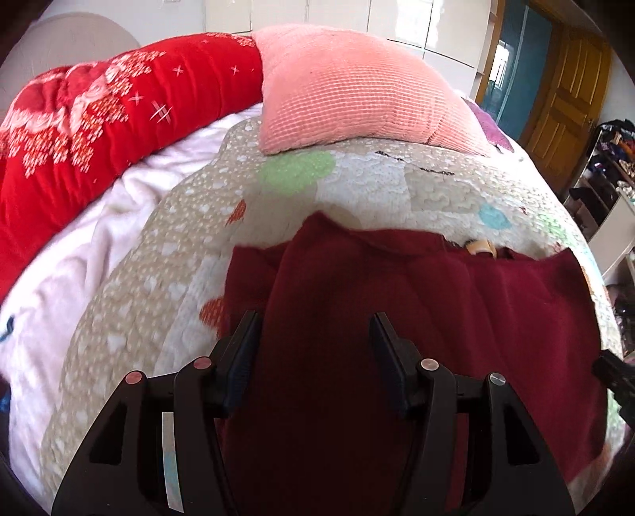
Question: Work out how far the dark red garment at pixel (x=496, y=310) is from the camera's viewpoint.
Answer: Around 14.3 cm.

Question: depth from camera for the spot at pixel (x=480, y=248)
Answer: Around 18.9 cm.

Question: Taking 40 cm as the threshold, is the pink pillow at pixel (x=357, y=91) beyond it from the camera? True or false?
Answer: False.

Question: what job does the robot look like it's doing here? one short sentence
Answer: It looks like it's handling or folding a piece of clothing on a bed.

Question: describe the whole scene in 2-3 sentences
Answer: A dark red piece of fabric lies on a patterned quilt on a bed, with black gripper jaws reaching in from the bottom of the frame. A bright red floral cushion or bedding item and a pink pillow sit behind it. White cabinets, a brown wooden door and a cluttered shelf are in the background.

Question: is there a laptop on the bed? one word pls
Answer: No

